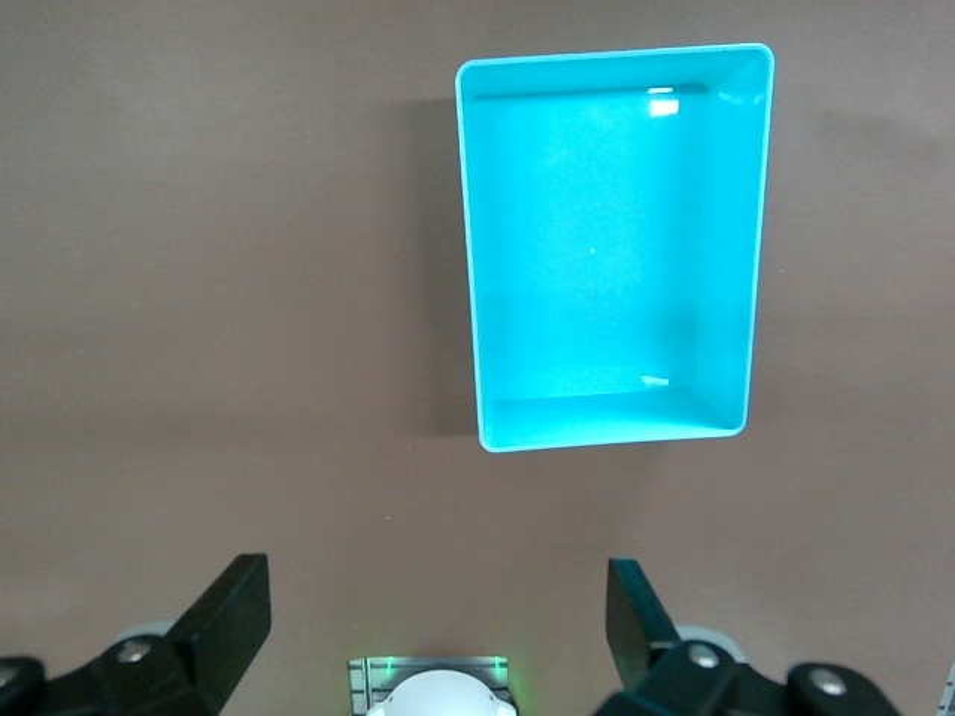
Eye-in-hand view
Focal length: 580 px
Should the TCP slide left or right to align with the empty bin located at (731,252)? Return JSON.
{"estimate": "right"}
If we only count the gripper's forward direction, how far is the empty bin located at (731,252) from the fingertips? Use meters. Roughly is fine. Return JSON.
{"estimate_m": 0.36}
